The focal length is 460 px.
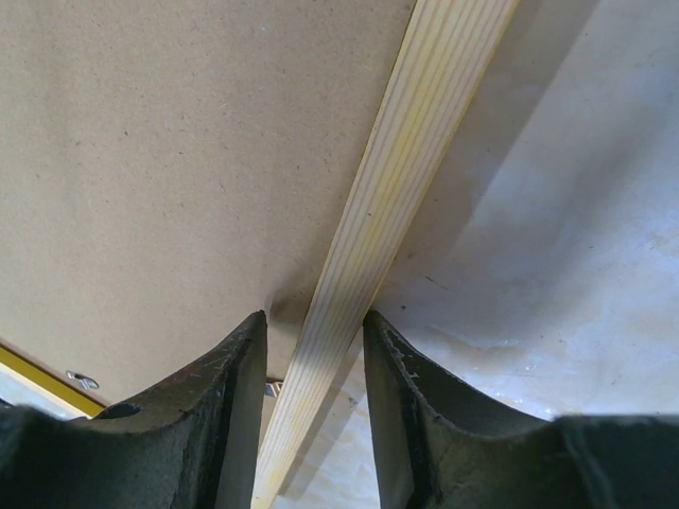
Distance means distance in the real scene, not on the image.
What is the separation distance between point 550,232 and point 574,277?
14 mm

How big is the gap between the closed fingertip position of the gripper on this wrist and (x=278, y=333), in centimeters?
2.8

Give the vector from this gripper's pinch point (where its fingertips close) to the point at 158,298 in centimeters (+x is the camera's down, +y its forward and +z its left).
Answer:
(-0.3, 3.9, 6.7)

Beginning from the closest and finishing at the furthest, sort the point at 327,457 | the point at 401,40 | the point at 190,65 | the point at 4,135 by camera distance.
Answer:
the point at 401,40, the point at 190,65, the point at 4,135, the point at 327,457

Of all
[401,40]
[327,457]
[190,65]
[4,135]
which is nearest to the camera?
[401,40]

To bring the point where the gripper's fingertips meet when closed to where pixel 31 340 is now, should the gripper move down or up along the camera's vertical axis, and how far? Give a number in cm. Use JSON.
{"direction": "down", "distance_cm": 2.7}

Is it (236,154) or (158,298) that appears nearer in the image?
(236,154)

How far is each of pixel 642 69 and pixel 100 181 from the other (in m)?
0.159

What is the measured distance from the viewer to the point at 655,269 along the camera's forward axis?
0.107 metres

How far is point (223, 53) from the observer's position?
11.4cm

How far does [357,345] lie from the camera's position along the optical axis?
16.0 cm

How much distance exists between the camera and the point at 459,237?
0.398 ft

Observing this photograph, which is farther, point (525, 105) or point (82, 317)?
point (82, 317)

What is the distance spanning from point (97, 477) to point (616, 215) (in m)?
0.109

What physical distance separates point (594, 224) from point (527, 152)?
2.3cm

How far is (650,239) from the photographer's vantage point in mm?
103

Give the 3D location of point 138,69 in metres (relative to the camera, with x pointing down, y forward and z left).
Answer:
(-0.051, 0.125, 0.056)

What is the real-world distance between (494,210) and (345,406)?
108 millimetres

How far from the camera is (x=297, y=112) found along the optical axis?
4.48 inches

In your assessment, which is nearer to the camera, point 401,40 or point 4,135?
point 401,40

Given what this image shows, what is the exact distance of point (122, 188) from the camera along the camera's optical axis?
15.7 cm

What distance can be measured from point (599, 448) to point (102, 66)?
0.476 ft

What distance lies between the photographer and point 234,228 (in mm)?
149

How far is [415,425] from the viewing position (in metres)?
0.070

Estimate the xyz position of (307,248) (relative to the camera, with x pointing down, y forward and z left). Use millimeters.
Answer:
(-2, 141, 10)

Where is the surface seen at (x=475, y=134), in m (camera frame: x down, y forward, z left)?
(-0.027, 0.105, -0.031)

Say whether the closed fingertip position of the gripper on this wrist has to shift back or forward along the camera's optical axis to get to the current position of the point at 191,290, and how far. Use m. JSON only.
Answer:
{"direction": "forward", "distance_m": 0.027}
